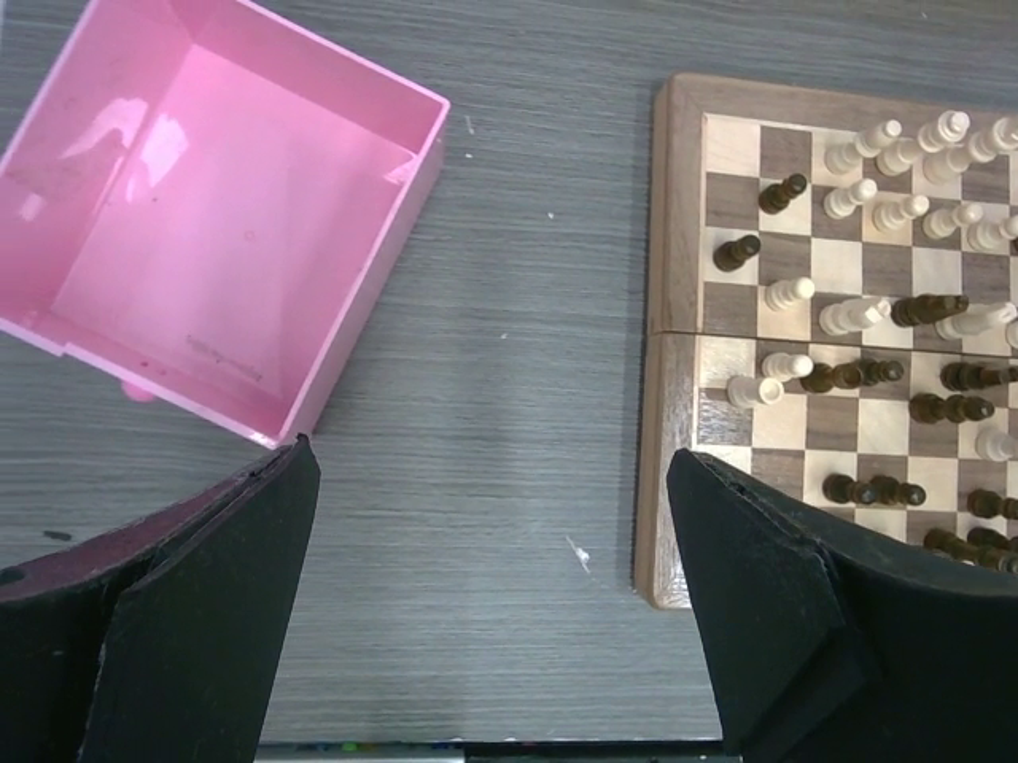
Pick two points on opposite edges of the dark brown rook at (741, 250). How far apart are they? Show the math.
Actual size ≈ 2.6 cm
Opposite edges: (716, 263), (759, 241)
Size in the image = √((759 − 716)² + (263 − 241)²) = 48 px
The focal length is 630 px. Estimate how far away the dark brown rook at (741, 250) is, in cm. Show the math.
Depth = focal length × actual size / size in the image = 630 × 2.6 / 48 = 34.1 cm
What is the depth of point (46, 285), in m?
0.298
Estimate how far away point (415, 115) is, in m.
0.288
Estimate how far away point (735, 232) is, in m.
0.332
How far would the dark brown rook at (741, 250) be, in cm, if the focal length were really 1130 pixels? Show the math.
Depth = focal length × actual size / size in the image = 1130 × 2.6 / 48 = 61.2 cm
